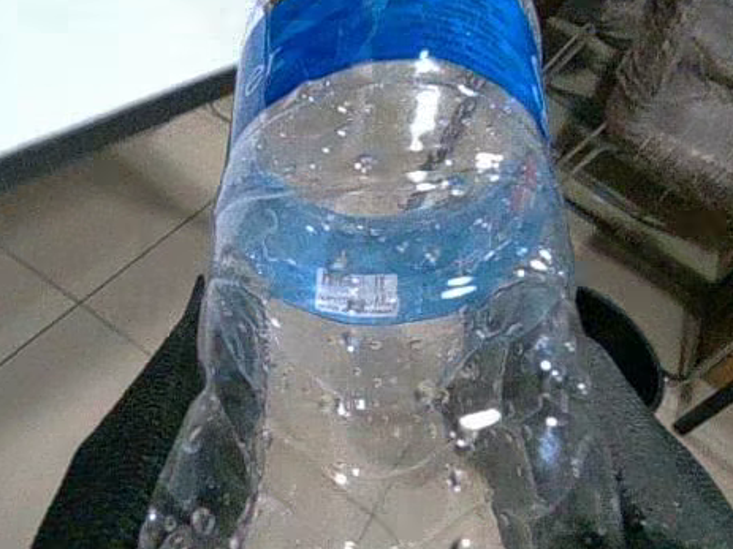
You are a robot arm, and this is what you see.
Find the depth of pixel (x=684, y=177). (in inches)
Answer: That's 42.1 in.
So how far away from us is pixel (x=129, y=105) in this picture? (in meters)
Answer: That's 0.232 m.
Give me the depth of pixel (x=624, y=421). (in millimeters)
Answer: Depth: 73 mm.
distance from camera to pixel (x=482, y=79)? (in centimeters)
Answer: Around 8.5 cm.
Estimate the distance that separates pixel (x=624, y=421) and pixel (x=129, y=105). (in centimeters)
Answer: Roughly 21.3 cm in a straight line.
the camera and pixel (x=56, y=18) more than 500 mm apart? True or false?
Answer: false
